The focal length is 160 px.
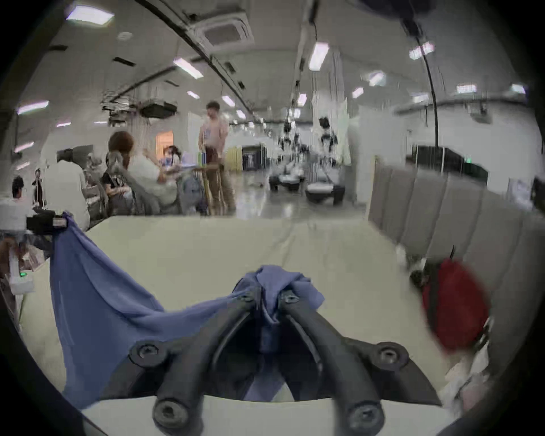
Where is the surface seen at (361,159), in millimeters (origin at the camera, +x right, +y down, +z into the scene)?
(1608, -1052, 2516)

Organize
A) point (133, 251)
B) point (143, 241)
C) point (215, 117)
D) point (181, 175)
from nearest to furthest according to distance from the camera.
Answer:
point (133, 251)
point (143, 241)
point (181, 175)
point (215, 117)

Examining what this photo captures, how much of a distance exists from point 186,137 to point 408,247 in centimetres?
706.1

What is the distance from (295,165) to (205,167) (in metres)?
2.550

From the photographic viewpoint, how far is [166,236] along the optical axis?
677mm

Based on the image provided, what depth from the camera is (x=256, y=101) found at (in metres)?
5.704

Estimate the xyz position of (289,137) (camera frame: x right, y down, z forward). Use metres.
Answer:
(0.380, -1.803, 3.316)

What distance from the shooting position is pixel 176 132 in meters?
5.213

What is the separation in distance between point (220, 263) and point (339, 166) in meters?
2.796

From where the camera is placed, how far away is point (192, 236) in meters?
0.697

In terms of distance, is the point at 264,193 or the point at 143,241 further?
the point at 264,193

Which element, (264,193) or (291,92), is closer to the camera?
(264,193)

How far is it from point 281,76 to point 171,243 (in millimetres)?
7388

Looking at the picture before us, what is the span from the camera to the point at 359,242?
64.8 centimetres

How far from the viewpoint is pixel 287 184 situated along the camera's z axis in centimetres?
361.8

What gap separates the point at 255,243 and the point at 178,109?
285.82 inches

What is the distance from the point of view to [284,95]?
5.541 m

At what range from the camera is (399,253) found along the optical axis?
0.524m

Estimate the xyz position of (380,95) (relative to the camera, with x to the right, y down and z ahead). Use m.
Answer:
(4.251, -4.837, 4.185)

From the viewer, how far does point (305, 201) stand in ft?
10.111

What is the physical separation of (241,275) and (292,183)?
3295mm

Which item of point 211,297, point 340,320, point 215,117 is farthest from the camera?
point 215,117

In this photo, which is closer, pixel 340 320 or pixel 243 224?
pixel 340 320
